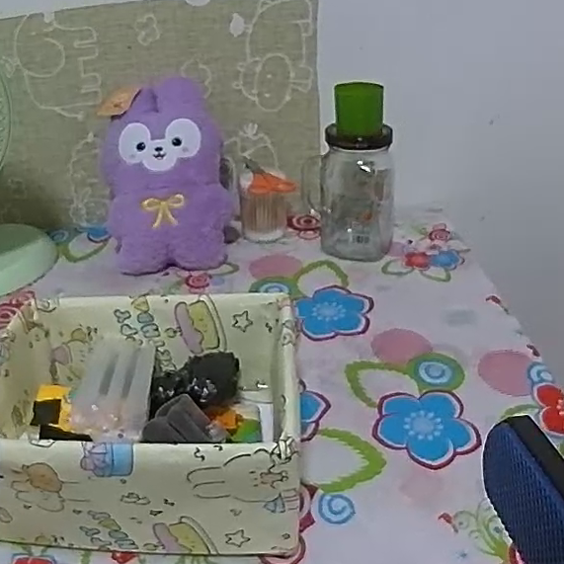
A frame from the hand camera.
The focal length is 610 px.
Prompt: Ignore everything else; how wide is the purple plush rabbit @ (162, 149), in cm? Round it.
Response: 13 cm

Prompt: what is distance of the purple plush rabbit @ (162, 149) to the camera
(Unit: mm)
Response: 652 mm

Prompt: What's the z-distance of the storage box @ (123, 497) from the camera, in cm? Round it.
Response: 30 cm

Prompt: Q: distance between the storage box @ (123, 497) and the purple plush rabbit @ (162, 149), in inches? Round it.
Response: 17 in

